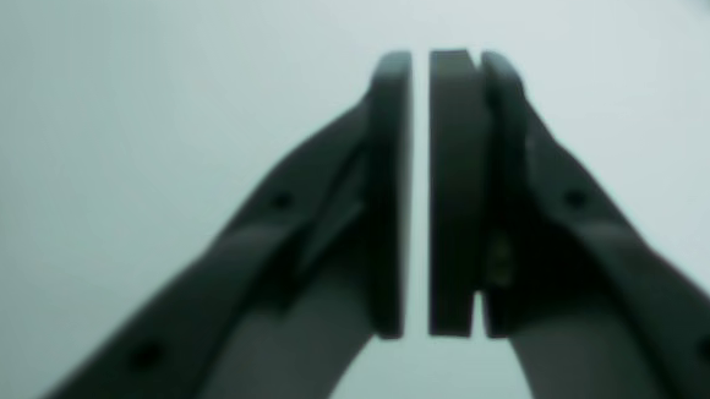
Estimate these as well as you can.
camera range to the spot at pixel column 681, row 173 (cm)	24
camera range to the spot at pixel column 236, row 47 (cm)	28
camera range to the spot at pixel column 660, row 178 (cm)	24
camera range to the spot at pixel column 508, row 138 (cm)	9
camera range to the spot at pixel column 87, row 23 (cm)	29
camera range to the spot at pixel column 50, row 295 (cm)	29
